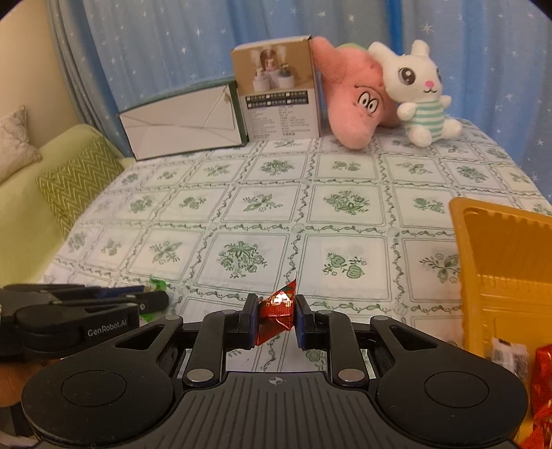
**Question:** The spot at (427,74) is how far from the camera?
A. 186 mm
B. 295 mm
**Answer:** B

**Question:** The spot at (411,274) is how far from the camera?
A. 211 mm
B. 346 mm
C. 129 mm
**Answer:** A

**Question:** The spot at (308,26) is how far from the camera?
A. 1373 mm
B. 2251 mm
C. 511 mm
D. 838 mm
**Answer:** C

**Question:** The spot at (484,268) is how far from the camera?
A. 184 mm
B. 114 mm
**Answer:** A

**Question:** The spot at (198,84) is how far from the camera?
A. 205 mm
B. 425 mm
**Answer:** B

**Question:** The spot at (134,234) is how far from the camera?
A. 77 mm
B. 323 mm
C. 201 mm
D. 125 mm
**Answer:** B

